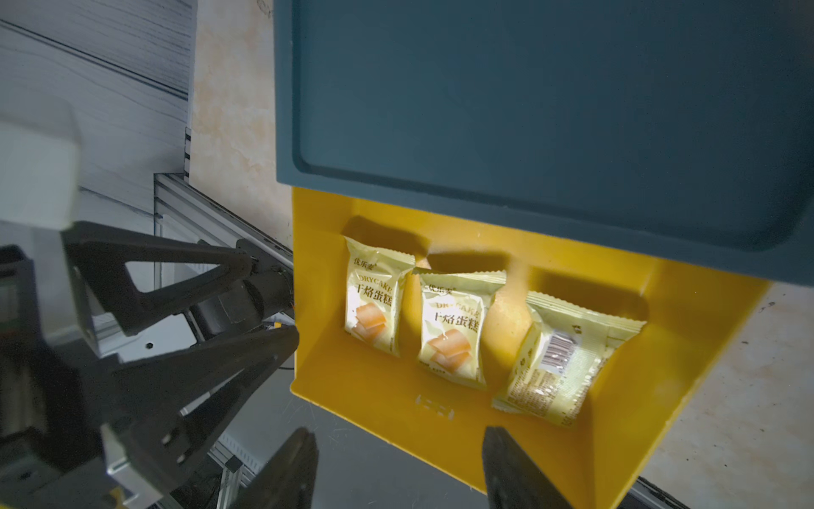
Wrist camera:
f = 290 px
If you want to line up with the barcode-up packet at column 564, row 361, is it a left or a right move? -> The answer is right.
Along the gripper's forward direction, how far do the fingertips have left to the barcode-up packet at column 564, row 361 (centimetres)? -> 6.2 centimetres in the pointing direction.
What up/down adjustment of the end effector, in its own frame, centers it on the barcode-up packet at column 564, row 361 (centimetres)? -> You'd move 3.0 centimetres down.
